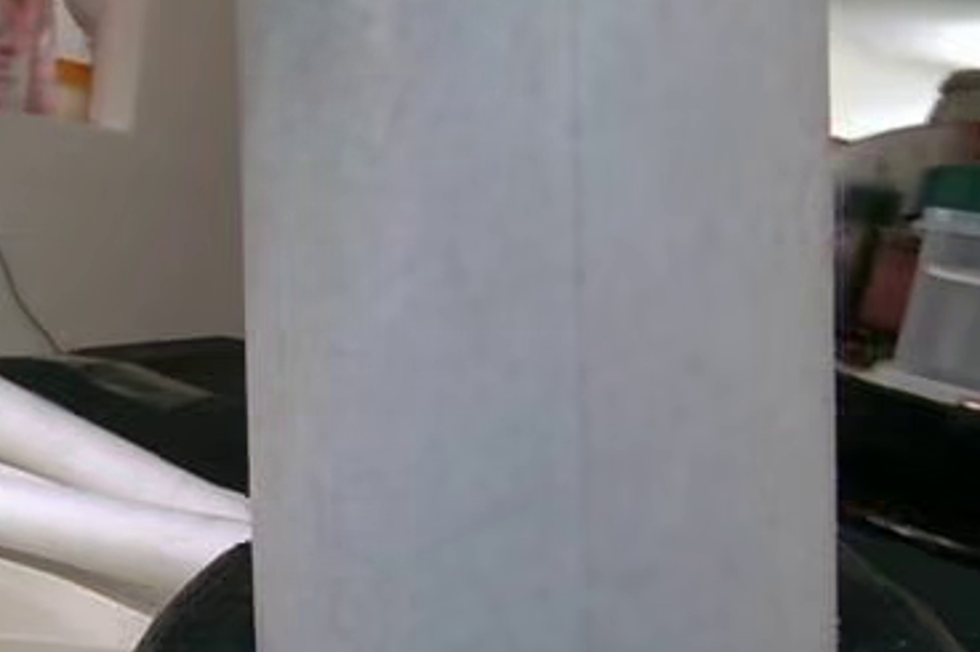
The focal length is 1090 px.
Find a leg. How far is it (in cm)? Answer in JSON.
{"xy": [533, 461], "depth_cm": 5.9}
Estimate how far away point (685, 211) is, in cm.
6.0
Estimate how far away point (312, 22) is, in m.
0.064
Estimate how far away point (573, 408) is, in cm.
5.9
